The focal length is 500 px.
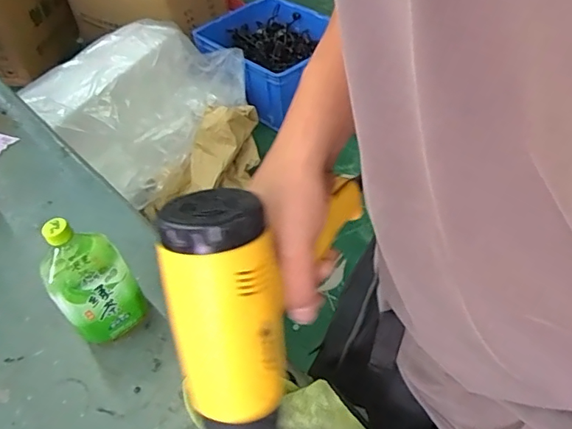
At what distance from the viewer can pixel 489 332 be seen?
29.2 centimetres

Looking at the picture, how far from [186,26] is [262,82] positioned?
0.579 m

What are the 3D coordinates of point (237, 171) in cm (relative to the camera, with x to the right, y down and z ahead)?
(-15.3, -13.8, 157.8)

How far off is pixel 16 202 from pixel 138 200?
2.209 ft

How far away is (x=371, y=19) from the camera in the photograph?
0.840 feet

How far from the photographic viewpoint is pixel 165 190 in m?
1.565

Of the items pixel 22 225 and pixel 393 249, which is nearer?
pixel 393 249

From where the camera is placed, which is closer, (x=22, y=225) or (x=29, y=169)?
(x=22, y=225)

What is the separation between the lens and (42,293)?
78.1 cm

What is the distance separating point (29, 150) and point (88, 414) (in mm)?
626

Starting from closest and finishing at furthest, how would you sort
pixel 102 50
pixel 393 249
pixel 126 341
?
pixel 393 249 < pixel 126 341 < pixel 102 50

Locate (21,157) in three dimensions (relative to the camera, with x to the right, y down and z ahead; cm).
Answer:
(-54.4, -11.8, 102.4)

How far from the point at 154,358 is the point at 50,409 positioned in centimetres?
14.4

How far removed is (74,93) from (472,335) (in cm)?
170.5

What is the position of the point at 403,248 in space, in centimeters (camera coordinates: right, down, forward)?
(7.4, 2.1, 31.3)

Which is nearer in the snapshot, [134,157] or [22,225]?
[22,225]

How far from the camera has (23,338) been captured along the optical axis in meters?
0.730

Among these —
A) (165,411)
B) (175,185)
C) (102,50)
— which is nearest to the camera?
(165,411)

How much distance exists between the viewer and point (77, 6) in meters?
2.209

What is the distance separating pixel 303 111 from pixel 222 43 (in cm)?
200.4

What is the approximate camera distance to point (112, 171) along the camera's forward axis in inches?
67.52

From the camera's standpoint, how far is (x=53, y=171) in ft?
3.232

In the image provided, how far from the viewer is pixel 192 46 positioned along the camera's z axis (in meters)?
2.055
